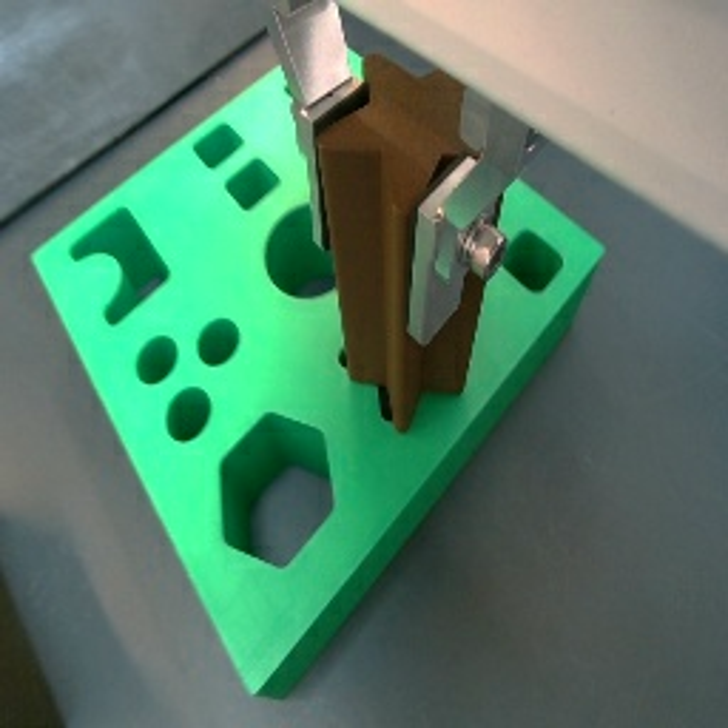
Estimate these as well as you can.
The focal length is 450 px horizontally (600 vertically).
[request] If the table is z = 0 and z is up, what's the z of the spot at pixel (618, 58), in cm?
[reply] 19.1 cm
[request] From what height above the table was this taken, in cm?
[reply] 23.0 cm
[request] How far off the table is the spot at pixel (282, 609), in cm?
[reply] 4.7 cm
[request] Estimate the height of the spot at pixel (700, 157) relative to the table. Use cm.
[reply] 18.7 cm
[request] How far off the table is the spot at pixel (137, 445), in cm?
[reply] 4.8 cm
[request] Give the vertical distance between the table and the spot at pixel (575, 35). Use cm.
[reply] 19.1 cm
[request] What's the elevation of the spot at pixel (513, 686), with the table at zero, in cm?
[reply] 0.0 cm
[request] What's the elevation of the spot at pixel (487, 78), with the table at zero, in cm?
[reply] 18.2 cm
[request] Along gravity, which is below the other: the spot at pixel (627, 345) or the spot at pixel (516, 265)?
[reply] the spot at pixel (627, 345)
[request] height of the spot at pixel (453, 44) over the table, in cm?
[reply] 18.4 cm
